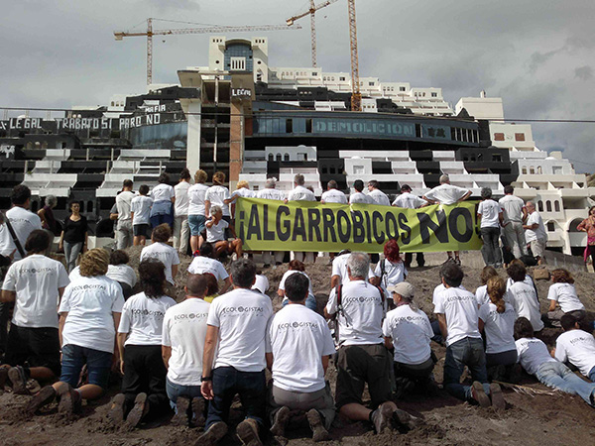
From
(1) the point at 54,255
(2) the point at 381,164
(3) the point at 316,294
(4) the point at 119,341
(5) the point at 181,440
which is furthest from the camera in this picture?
(2) the point at 381,164

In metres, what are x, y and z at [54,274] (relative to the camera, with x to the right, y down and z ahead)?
(-3.17, 0.66, 5.85)

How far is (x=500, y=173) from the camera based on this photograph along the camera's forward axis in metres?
53.2

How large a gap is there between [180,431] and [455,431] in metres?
2.86

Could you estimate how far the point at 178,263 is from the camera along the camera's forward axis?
300 inches

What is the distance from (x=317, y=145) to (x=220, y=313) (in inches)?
2194

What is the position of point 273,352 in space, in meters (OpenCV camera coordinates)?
(-0.26, 1.36, 4.73)

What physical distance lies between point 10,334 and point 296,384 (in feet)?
12.7

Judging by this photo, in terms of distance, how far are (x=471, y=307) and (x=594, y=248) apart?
6.82m

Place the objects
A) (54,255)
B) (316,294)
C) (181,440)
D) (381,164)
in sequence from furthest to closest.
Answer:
1. (381,164)
2. (54,255)
3. (316,294)
4. (181,440)

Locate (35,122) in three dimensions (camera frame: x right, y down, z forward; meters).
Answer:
(-34.14, -13.10, 58.50)

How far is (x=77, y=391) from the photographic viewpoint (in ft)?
16.2

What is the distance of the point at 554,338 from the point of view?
827 centimetres

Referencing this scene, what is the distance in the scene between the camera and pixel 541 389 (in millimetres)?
6133

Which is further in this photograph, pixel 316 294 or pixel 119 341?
pixel 316 294

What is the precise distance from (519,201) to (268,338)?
9196mm

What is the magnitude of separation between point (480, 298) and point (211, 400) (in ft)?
13.9

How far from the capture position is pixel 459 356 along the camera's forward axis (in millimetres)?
5879

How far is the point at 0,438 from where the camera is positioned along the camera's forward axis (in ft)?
14.6

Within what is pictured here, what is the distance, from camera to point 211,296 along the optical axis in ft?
19.2

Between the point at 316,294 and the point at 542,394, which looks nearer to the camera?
the point at 542,394

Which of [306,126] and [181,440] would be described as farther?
[306,126]

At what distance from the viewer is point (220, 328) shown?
4.60m
